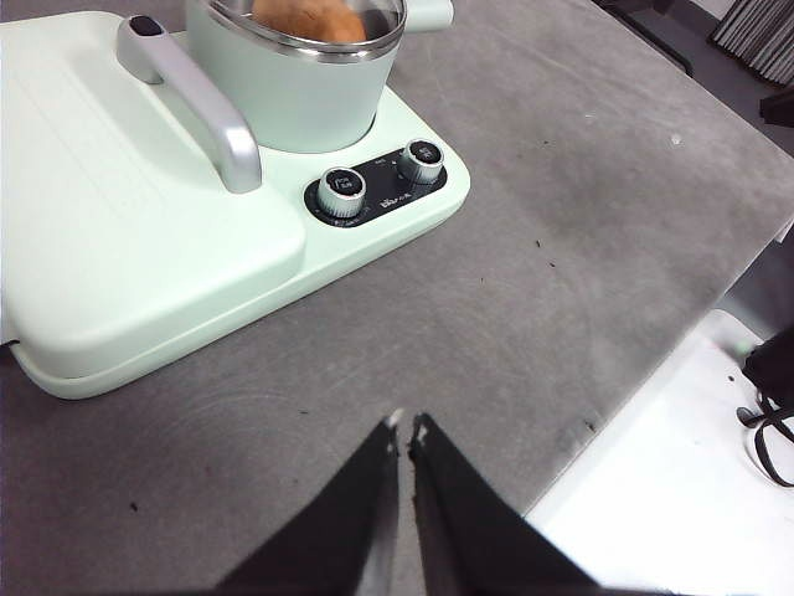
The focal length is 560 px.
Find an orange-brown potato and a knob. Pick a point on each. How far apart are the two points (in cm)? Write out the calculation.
Orange-brown potato: pixel (331, 21), depth ≈ 40.7 cm
Knob: pixel (343, 186), depth ≈ 40.4 cm
Gap in the image plane ≈ 11.9 cm
Depth gap = 40.7 - 40.4 = 0.3 cm
Straight-line distance = √(gap in the image plane² + depth gap²) = √(11.9² + 0.3²) = 11.9 cm
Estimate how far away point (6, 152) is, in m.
0.318
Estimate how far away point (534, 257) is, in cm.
53.0
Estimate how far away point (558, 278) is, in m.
0.523
